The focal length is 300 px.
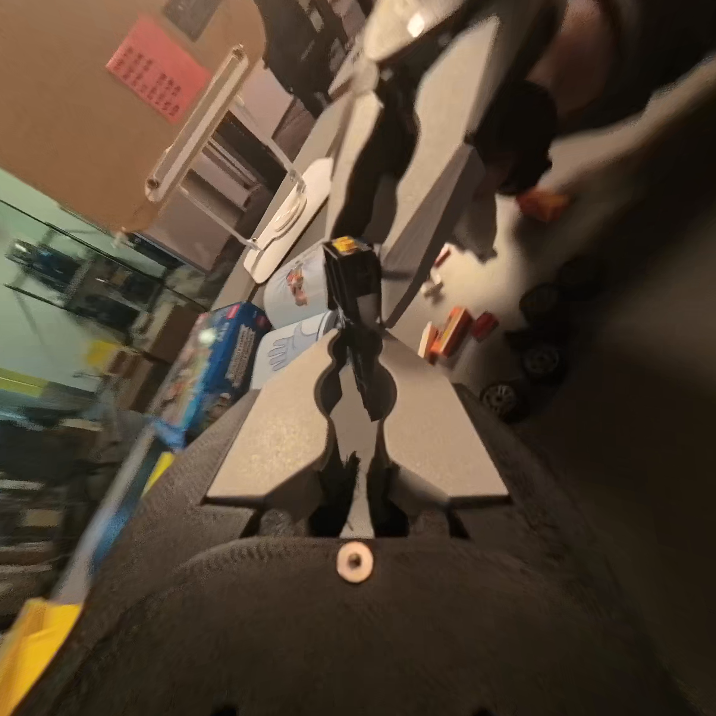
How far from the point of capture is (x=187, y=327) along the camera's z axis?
261.0cm

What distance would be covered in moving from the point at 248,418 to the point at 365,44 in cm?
17.9

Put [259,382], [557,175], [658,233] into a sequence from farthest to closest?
[259,382] > [557,175] > [658,233]

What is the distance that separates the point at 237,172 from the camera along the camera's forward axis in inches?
167.50

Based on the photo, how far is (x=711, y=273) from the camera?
12.4cm

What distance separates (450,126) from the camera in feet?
0.33

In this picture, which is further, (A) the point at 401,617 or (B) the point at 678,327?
(B) the point at 678,327

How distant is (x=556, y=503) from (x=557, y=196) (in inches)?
7.40

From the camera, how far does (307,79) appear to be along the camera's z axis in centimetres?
226.6

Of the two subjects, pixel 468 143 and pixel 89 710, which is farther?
pixel 468 143

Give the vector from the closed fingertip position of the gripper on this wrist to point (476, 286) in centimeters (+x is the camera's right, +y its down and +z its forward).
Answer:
(7.8, -3.2, 4.6)

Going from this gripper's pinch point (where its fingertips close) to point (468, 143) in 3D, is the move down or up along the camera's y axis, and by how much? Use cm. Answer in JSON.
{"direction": "up", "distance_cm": 5.3}

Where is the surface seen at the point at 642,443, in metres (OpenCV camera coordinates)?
(0.109, 0.033, 0.116)

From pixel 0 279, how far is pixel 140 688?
6.94 m

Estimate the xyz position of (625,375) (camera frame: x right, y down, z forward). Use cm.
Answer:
(11.4, 0.7, 12.8)

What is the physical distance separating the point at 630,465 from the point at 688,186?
0.14m

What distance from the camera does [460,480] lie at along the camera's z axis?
0.222 ft

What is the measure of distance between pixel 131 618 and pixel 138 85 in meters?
0.52

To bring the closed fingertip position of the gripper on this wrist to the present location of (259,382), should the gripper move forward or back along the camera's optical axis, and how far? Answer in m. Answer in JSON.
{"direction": "forward", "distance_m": 0.152}

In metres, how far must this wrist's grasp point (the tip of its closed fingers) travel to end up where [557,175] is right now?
0.17

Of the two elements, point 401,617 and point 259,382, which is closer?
point 401,617

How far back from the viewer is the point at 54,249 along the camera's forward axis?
474.8cm

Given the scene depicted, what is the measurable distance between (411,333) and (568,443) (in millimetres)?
117

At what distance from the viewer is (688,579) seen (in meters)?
0.10

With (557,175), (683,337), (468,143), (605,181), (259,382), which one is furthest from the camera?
(259,382)

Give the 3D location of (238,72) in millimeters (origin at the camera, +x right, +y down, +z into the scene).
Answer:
(-148, -354, 373)

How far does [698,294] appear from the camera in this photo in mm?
123
